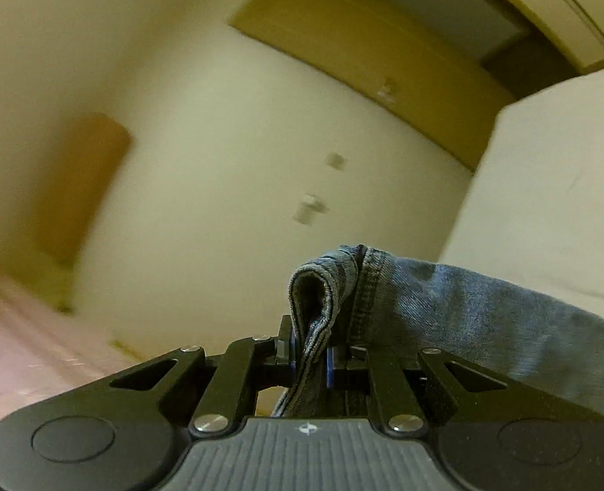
> Under 5 m from the camera, the point at (137,343)? Reply YES or NO.
YES
> Where along the depth axis is the point at (128,192), counting from the camera, in m?
1.78 m
> Please give distance of the point at (193,337) from the point at (556,97). (Unit: m)
2.24 m
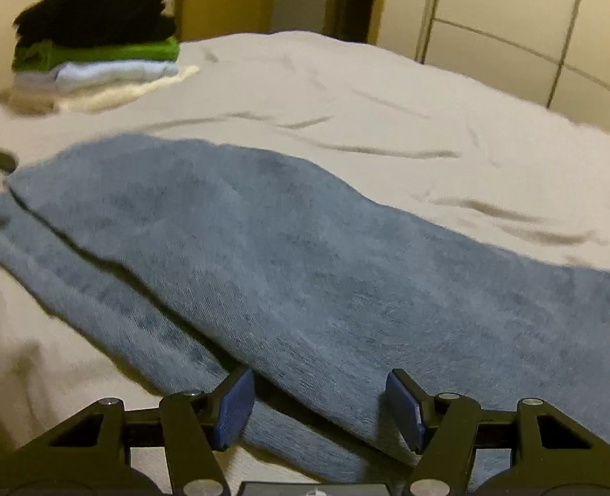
> Under 0.5 m from the camera, the point at (104,249)? Reply YES or NO.
YES
> Where along the depth axis is the point at (42,385), counting from the camera, in m?
0.15 m
> Please give distance of the point at (42,385) from the point at (518,218). (Unit: m)
0.45 m
